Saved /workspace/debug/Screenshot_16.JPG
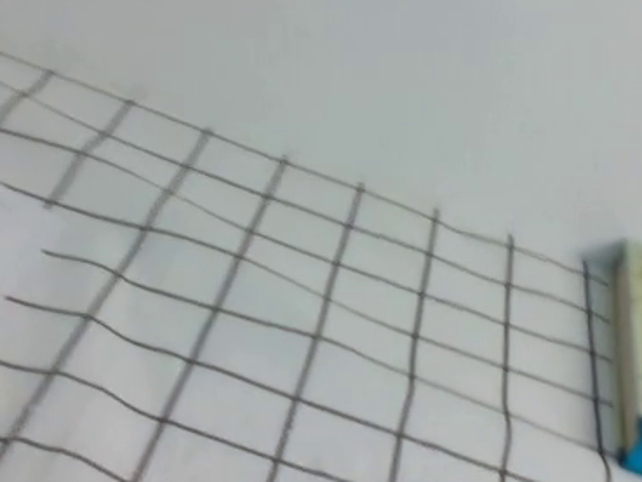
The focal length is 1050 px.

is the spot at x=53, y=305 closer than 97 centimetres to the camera Yes.
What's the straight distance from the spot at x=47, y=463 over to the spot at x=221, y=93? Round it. 29 centimetres.
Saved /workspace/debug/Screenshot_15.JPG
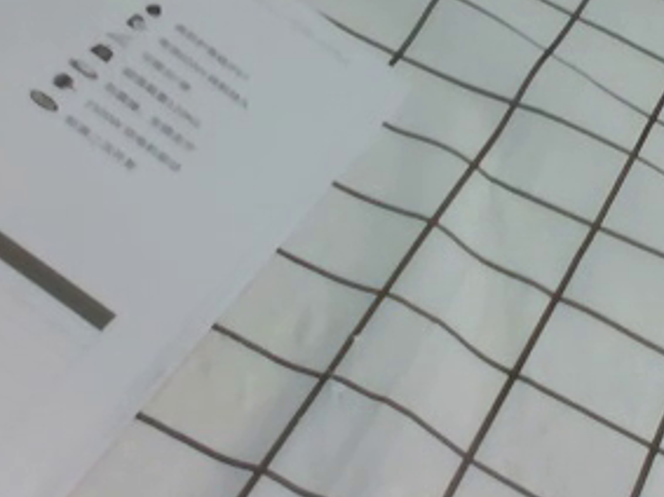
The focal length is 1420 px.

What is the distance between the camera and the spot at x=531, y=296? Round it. 46 centimetres.
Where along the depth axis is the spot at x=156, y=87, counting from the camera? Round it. 48 centimetres.
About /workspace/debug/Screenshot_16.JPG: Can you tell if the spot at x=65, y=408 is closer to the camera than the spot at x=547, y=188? Yes.
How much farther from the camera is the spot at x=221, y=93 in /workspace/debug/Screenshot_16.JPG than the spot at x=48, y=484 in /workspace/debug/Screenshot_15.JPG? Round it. 24 centimetres.
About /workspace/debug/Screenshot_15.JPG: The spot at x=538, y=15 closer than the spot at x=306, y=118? No.
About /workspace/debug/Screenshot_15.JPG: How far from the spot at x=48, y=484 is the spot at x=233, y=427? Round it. 5 centimetres.
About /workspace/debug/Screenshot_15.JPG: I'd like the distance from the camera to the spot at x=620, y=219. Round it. 49 centimetres.
